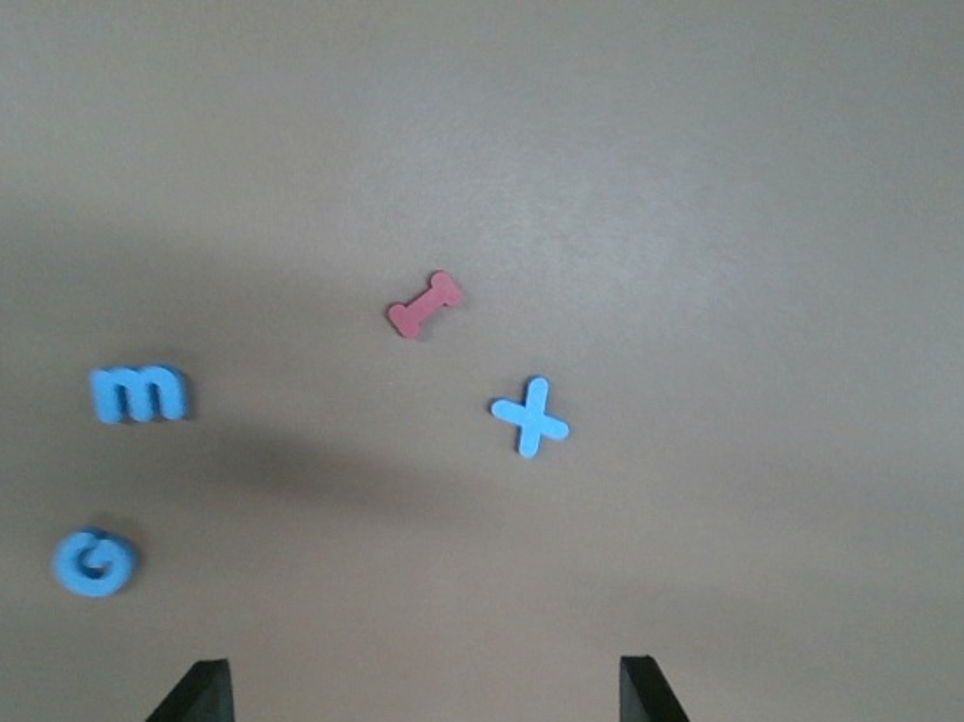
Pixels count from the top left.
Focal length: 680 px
Would the blue letter located at [146, 393] make it through a 1 cm-wide passage?
a) No b) Yes
a
Report the longest visible dimension of the blue letter located at [146, 393].
a) 4.1 cm b) 9.0 cm
a
The blue letter located at [146, 393] — depth?
a) 30.7 cm b) 16.9 cm c) 9.3 cm
a
